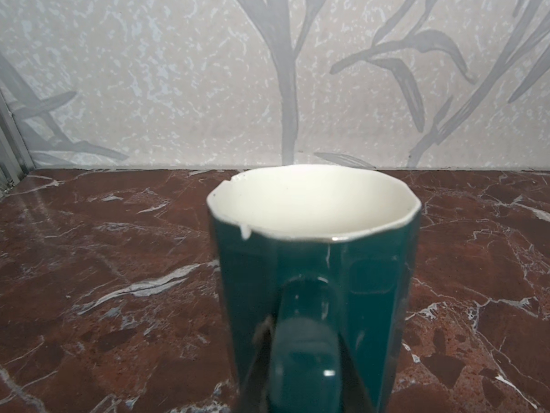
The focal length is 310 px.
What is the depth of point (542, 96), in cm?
47.0
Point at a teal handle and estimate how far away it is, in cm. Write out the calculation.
Location: (304, 356)
Edges: (269, 364), (340, 364)
Apparent size = 340 − 269 = 71 px
Real size ≈ 1.5 cm
Distance from the camera = focal length × real size ÷ apparent size = 310 × 1.5 ÷ 71 = 6.5 cm
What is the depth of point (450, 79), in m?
0.446
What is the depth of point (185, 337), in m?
0.242
